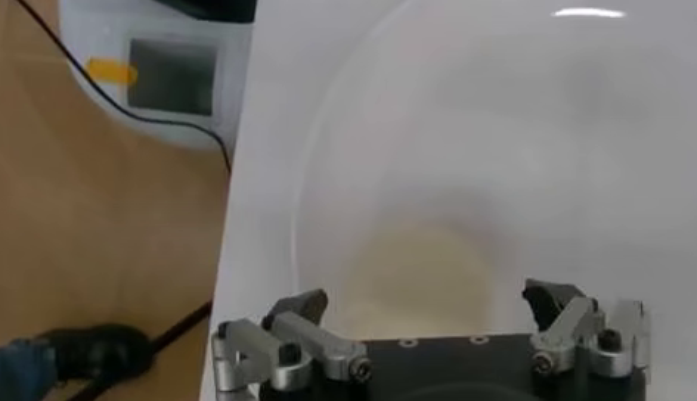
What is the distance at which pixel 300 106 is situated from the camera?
29.6cm

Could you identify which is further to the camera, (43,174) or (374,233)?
(43,174)

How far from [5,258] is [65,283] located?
162 millimetres

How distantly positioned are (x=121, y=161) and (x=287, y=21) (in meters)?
0.958

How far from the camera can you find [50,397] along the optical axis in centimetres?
109.3

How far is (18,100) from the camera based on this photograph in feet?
3.940

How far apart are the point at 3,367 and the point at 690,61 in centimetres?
108.9

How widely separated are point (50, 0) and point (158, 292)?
0.720 m

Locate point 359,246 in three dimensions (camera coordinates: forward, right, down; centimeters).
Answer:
(27.9, 0.7, 2.6)

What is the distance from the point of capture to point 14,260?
119.1cm

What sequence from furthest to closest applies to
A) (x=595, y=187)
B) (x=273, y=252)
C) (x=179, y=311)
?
(x=179, y=311)
(x=273, y=252)
(x=595, y=187)

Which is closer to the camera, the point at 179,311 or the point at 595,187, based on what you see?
the point at 595,187

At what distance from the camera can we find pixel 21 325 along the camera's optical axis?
118.2 centimetres

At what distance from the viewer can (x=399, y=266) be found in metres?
0.278

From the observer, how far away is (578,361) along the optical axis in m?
0.145

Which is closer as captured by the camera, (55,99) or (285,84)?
(285,84)

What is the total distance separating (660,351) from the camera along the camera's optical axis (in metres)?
0.252

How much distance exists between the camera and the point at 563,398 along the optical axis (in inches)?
5.22

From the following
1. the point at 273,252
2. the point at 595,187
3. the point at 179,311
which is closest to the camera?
the point at 595,187

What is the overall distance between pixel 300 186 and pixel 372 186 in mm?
40

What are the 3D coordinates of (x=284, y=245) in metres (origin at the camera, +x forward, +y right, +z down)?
(0.295, -0.037, 0.026)

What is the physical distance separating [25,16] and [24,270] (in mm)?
590

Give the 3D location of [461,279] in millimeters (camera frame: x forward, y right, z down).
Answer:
(273, 64, 45)
